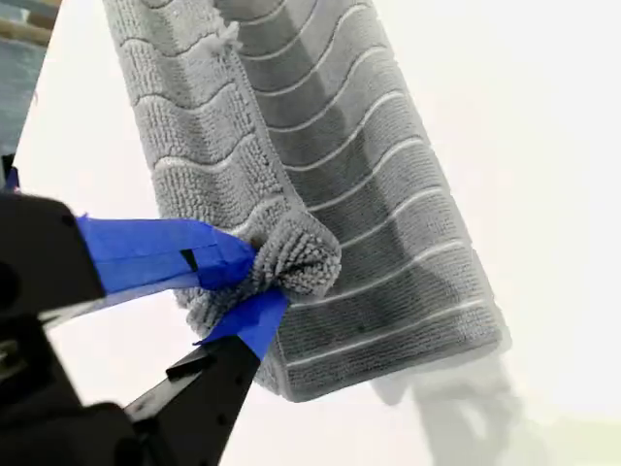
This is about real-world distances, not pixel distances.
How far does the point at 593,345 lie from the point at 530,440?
0.05 m

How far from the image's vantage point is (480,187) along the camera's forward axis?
0.19 meters

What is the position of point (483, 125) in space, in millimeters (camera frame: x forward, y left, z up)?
(191, -74, 46)

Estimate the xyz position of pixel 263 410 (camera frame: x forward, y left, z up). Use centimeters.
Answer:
(28.0, 3.2, -11.3)

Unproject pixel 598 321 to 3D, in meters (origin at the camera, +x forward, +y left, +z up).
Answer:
(0.165, -0.106, -0.033)

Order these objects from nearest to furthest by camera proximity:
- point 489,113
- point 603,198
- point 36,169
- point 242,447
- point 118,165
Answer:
point 603,198
point 489,113
point 242,447
point 118,165
point 36,169

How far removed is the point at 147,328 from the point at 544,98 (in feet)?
1.02

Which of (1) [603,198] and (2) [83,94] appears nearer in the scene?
(1) [603,198]

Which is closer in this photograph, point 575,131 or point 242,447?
point 575,131

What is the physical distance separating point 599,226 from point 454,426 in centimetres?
10.6

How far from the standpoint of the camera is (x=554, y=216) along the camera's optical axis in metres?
0.17

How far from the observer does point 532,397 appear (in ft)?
0.59

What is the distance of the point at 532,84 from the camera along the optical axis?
0.585 feet

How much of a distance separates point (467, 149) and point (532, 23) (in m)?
0.06

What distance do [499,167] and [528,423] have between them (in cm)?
10.7

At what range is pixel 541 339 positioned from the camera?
0.18 meters

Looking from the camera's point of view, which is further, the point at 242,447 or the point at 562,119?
the point at 242,447

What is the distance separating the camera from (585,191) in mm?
166

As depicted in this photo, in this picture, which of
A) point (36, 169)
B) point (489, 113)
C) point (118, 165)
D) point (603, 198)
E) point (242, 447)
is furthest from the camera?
point (36, 169)

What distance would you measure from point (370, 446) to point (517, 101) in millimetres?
179

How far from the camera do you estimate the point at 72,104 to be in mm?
495

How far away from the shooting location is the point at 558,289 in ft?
0.57

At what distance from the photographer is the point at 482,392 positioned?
0.630ft
